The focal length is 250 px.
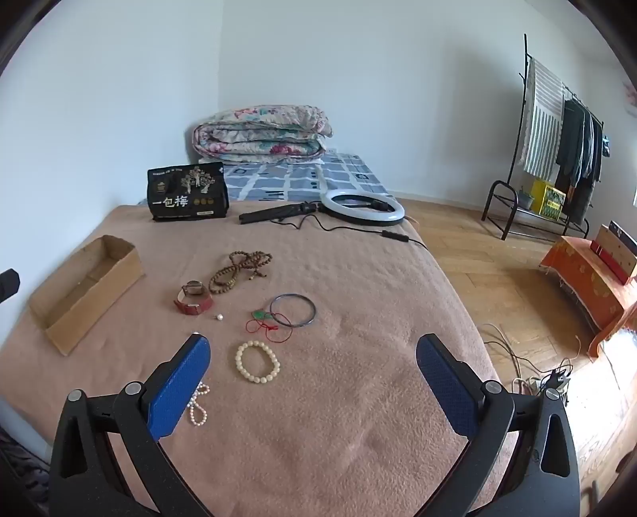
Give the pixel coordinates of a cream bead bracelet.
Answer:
(258, 361)

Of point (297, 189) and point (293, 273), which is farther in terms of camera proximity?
point (297, 189)

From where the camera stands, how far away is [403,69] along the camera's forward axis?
4.026 feet

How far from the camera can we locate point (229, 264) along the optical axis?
1.498 feet

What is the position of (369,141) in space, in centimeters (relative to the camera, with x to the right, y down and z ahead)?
(39.6, -87.4, 156.2)

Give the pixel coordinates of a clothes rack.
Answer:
(557, 151)

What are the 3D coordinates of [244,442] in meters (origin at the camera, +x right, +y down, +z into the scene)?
(-0.074, 0.190, 0.202)

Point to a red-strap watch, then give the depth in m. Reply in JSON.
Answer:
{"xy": [194, 300], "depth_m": 0.369}

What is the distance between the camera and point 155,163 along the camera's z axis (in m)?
0.861

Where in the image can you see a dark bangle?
(294,310)

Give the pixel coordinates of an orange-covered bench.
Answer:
(593,286)

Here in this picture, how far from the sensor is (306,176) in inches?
40.25

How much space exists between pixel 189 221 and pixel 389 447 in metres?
0.661

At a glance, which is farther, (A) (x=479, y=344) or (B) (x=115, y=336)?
(A) (x=479, y=344)

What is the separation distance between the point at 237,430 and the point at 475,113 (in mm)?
2245

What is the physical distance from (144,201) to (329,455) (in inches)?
40.09

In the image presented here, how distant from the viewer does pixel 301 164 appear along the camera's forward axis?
4.013ft

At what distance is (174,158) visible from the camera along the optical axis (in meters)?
1.004

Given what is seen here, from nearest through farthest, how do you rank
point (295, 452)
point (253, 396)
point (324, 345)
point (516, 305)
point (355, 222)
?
point (295, 452), point (253, 396), point (324, 345), point (355, 222), point (516, 305)

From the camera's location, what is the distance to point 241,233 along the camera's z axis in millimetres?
559

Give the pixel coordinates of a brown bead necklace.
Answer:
(241, 265)

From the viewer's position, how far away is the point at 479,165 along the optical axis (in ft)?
5.218

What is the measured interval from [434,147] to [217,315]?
188.2cm
